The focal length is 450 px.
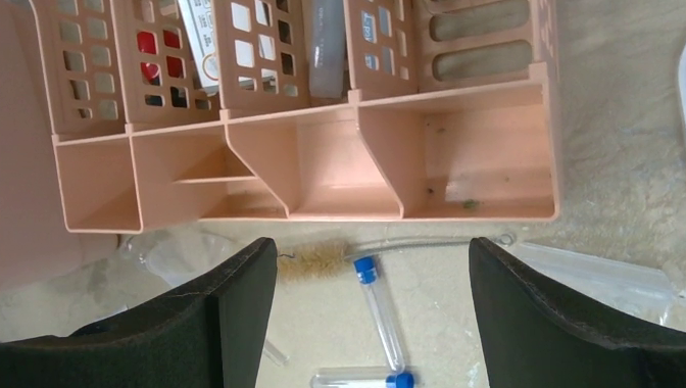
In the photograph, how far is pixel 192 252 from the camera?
398 mm

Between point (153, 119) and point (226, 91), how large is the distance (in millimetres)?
80

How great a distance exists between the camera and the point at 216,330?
0.10m

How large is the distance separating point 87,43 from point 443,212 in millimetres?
292

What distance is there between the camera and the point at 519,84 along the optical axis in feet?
0.55

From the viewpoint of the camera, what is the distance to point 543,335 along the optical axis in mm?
81

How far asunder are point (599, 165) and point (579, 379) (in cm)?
20.0

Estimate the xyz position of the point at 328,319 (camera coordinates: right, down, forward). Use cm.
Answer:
(-1.1, 9.4, 33.4)

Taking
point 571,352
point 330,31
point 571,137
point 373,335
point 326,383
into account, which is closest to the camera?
point 571,352

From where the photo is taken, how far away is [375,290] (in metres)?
0.31

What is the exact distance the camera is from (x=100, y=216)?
34.6cm

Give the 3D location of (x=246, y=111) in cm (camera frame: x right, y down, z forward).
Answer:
(-5.4, -4.6, 25.4)

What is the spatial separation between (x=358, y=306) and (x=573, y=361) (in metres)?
0.26

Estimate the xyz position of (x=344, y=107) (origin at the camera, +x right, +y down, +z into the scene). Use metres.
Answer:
(0.001, -0.040, 0.207)

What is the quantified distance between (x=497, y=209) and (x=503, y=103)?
2.33 inches

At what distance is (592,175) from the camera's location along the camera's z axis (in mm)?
234

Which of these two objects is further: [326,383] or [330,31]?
[326,383]

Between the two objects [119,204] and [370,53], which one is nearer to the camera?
[370,53]

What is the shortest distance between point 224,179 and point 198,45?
0.09 m

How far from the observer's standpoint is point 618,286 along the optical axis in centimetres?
23.3

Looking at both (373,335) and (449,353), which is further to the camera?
(373,335)

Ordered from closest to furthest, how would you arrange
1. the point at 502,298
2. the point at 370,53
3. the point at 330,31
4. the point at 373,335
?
the point at 502,298 < the point at 370,53 < the point at 330,31 < the point at 373,335

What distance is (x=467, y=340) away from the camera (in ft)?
0.92
